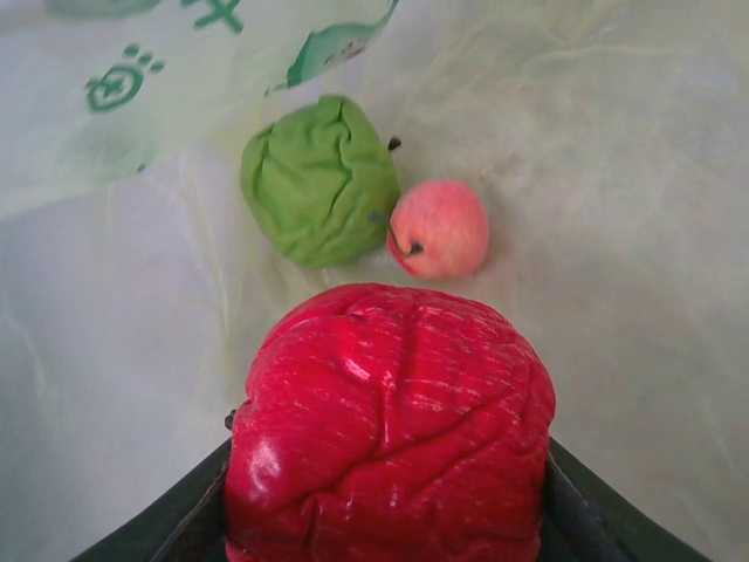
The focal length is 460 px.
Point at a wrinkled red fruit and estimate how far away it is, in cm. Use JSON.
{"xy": [393, 422], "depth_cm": 7.2}
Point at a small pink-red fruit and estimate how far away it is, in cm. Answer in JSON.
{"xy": [439, 228], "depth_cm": 17.6}
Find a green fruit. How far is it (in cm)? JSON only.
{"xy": [318, 178], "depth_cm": 17.6}
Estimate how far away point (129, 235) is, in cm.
33.5
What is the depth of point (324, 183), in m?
0.177
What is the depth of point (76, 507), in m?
0.251
